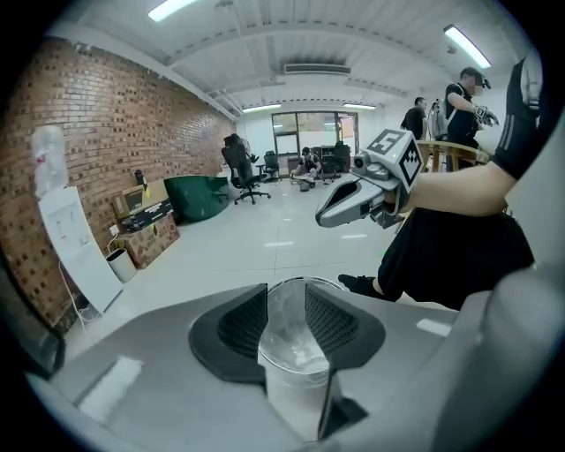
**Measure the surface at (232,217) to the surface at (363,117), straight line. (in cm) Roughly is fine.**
approx. 534 centimetres

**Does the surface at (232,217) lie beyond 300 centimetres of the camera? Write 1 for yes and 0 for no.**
0

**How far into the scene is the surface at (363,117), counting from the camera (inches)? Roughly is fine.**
approx. 140 inches

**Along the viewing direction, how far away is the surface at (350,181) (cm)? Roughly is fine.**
approx. 21 centimetres

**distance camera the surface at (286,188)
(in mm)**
approx. 3217 millimetres

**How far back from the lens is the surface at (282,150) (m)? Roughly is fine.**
approx. 4.56 metres

